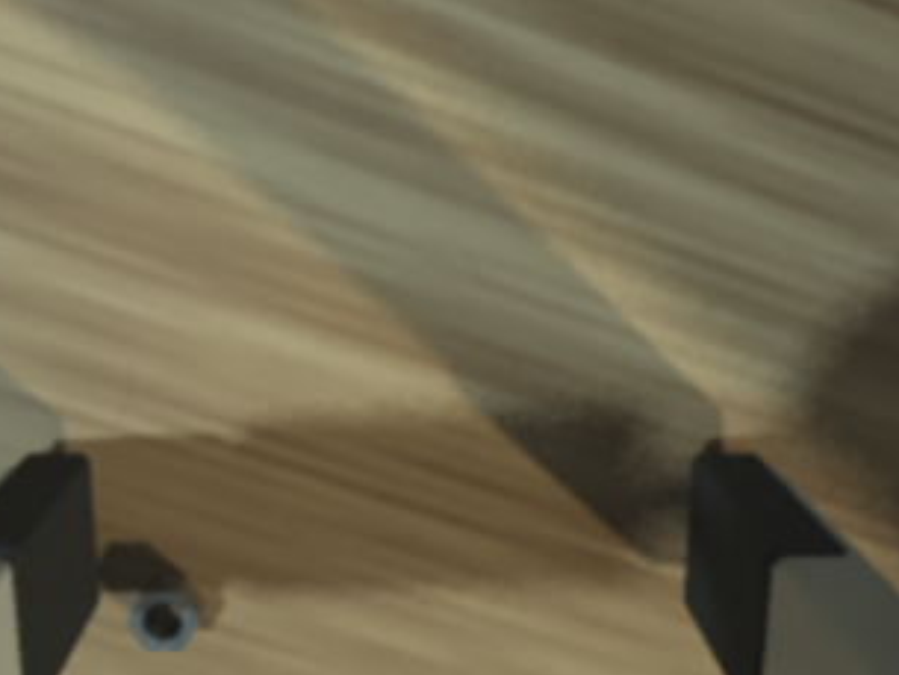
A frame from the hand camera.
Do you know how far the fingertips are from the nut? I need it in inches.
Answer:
1.5
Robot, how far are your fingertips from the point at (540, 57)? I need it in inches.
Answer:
2.8
